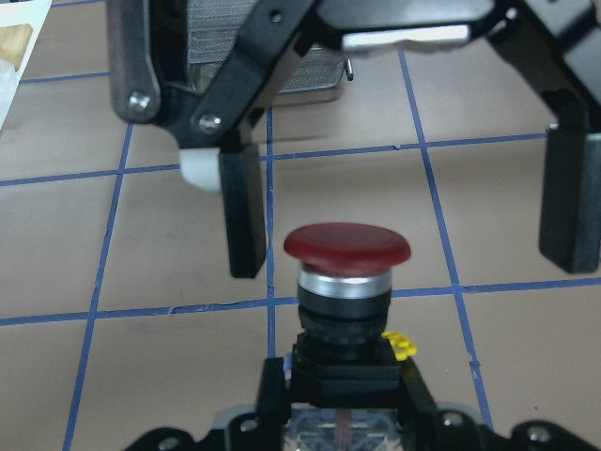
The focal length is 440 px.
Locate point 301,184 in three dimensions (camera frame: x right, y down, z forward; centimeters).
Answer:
(-0.2, -6.4, 65.5)

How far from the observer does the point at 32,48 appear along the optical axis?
0.861m

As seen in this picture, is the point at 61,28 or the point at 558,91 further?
the point at 61,28

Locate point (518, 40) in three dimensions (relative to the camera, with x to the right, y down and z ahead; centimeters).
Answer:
(5.4, -4.7, 10.8)

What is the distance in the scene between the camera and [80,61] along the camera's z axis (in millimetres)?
831

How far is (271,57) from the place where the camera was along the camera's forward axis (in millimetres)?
115

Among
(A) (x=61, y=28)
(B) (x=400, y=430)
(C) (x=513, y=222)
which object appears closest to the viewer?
(B) (x=400, y=430)

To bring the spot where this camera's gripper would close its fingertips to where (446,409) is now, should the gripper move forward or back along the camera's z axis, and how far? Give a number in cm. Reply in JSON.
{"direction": "back", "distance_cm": 4.0}

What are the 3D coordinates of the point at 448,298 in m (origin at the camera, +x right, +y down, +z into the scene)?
(0.184, 0.090, 0.552)

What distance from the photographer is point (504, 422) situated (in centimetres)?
47.8

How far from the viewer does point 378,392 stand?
0.429ft

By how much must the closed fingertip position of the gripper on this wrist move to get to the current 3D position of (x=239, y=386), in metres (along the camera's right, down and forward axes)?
(-0.087, 0.132, 0.358)

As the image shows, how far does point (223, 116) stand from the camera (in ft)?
0.393

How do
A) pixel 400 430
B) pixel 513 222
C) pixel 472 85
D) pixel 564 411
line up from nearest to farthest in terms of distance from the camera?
pixel 400 430, pixel 564 411, pixel 513 222, pixel 472 85

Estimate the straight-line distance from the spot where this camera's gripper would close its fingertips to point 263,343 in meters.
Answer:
0.395

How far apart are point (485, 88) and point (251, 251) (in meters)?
0.701

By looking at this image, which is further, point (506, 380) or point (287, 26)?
point (506, 380)

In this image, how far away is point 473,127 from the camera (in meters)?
0.683

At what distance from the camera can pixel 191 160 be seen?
0.123m

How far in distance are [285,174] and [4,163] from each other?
47.4 cm

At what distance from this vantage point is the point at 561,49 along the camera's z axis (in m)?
0.105

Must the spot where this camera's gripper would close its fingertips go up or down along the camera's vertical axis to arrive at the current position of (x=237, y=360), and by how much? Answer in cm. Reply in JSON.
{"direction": "down", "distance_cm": 10.6}

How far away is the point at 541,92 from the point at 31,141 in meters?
0.823

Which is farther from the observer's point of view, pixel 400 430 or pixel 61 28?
pixel 61 28

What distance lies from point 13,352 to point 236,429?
58.5 cm

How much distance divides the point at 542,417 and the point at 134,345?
1.596 feet

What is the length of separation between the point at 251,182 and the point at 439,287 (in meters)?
0.479
